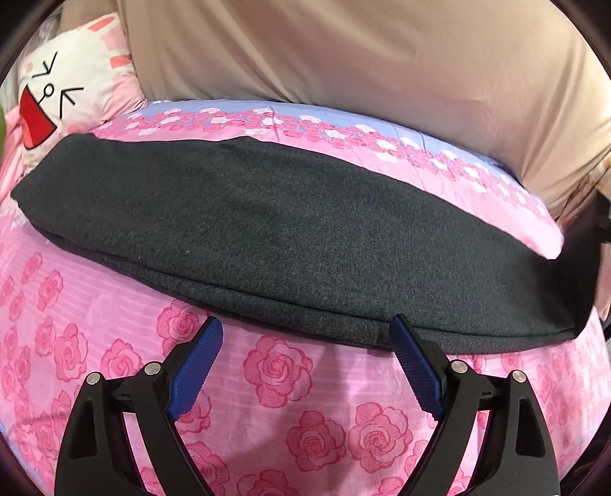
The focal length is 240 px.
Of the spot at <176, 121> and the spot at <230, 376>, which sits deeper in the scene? spot at <176, 121>
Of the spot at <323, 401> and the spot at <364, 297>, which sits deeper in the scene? spot at <364, 297>
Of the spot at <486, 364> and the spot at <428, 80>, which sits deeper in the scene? spot at <428, 80>
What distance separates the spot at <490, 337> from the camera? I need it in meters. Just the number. 0.129
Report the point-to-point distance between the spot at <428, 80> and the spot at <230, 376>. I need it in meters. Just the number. 0.498
